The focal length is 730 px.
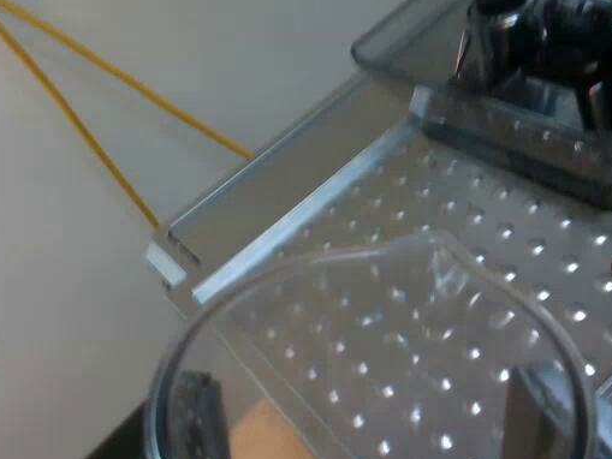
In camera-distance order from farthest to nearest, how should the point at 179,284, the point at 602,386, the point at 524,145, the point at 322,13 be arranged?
1. the point at 322,13
2. the point at 179,284
3. the point at 524,145
4. the point at 602,386

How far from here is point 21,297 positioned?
100.9 cm

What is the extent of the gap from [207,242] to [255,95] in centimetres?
74.4

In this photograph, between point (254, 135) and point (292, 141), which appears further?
point (254, 135)

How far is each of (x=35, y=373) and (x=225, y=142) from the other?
1.395 ft

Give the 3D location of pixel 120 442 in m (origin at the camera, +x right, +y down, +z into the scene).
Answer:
(-0.023, 0.027, 0.093)

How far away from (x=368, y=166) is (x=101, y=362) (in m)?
0.819

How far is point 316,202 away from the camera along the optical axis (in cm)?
37.2

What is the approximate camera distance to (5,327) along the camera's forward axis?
1.011 m

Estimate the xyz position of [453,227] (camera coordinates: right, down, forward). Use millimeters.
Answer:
(67, -1, 327)

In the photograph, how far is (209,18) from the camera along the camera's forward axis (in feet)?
3.356

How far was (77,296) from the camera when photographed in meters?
1.045

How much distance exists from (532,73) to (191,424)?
0.288 meters

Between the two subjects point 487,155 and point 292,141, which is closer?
point 487,155

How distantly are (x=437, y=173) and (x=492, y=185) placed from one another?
32 millimetres

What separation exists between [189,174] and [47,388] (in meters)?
0.369

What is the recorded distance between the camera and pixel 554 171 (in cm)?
31.2

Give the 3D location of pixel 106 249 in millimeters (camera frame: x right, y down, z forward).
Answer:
(-281, 29, 1046)

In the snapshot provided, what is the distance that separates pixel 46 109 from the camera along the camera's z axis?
95.1 centimetres

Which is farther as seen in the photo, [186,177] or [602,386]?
[186,177]

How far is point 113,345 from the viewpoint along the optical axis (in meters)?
1.092

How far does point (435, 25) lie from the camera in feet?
1.270

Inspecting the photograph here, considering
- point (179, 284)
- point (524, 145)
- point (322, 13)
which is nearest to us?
point (524, 145)
